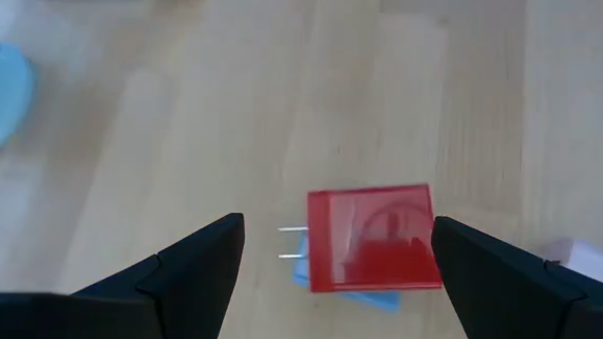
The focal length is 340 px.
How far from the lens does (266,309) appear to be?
200 mm

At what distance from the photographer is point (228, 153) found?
23.4cm

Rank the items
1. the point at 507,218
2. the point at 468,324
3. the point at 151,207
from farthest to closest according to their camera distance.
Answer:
1. the point at 151,207
2. the point at 507,218
3. the point at 468,324

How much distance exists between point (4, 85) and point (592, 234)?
0.43 meters

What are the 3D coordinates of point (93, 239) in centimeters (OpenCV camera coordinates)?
(-14.6, 4.9, 23.5)

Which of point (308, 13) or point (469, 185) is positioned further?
point (308, 13)

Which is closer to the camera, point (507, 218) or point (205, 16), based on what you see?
point (507, 218)

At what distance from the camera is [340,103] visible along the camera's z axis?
0.750 ft

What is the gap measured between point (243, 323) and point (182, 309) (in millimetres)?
147

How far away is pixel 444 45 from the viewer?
0.741 feet

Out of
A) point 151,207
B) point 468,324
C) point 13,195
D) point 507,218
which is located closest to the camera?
point 468,324

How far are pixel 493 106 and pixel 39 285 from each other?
32.5 cm

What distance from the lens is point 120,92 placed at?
268 mm

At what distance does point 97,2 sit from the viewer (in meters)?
0.30

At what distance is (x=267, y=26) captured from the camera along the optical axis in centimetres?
25.8

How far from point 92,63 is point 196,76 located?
100 millimetres

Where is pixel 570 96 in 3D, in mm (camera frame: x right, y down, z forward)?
(163, -44, 201)

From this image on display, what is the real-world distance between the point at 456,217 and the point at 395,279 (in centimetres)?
7.3

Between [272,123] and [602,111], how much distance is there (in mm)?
202

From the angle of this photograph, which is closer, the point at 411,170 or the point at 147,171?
the point at 411,170

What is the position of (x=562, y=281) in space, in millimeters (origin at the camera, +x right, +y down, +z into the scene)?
(50, 21, 63)

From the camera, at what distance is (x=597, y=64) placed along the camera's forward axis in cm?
20.3

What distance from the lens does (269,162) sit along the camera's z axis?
227 mm
